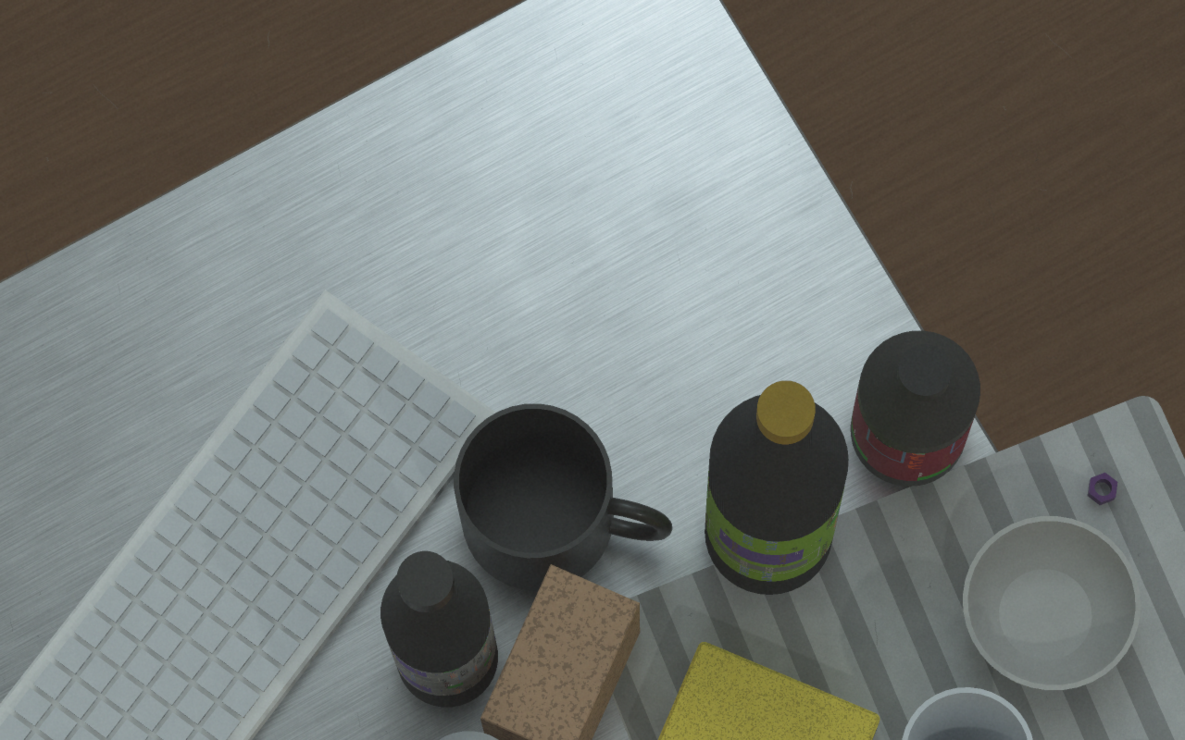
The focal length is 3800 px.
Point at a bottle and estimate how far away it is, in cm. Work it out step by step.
Position in the image: (774, 489)
Edges: (708, 480), (842, 494)
Size in pixels = √((842 - 708)² + (494 - 480)²) = 135 px
True size ≈ 7.3 cm
Distance from the camera = focal length · true size / size in pixels = 3800 · 7.3 / 135 = 205.5 cm
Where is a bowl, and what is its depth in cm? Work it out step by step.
Position in the image: (1051, 603)
Edges: (963, 603), (1140, 603)
Size in pixels = 1140 - 963 = 177 px
True size ≈ 10.2 cm
Distance from the camera = focal length · true size / size in pixels = 3800 · 10.2 / 177 = 219.0 cm
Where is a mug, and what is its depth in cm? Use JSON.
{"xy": [542, 496], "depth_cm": 225.5}
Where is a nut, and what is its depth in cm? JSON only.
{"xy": [1105, 480], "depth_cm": 225.0}
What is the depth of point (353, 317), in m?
2.27
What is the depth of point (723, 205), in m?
2.30
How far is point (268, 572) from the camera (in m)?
2.23
